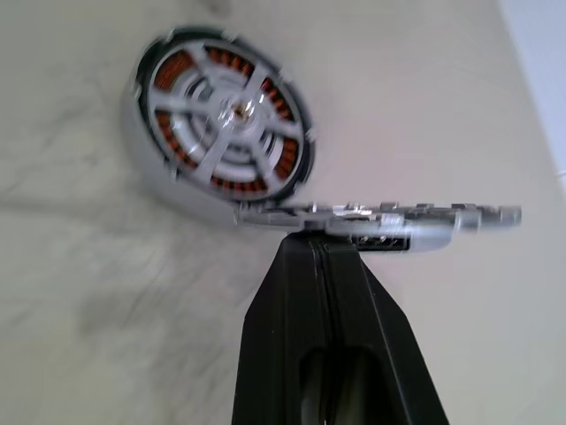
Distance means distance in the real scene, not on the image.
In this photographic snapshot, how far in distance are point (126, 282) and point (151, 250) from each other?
0.017m

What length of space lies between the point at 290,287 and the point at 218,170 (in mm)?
98

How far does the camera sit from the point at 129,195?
0.150 meters

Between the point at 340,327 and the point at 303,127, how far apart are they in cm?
14.6

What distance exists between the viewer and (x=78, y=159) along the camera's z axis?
0.142 metres

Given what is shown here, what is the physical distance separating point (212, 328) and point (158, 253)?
4.1 centimetres

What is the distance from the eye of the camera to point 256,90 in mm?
178

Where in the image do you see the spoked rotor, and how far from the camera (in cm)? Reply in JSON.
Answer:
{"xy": [232, 121], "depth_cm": 16.6}

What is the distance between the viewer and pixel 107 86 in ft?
0.514

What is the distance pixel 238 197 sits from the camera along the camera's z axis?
0.158 meters

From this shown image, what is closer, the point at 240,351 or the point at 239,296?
the point at 240,351

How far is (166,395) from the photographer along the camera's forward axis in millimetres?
138

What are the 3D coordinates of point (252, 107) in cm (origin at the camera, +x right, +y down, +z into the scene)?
(-1.2, -5.3, 17.5)

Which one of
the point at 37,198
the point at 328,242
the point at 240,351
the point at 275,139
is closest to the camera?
the point at 240,351

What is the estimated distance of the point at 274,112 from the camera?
0.596 ft

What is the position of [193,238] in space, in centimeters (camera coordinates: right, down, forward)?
(-3.8, 1.1, 16.2)

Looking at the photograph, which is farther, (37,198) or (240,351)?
(37,198)

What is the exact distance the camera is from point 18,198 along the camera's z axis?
0.419 ft
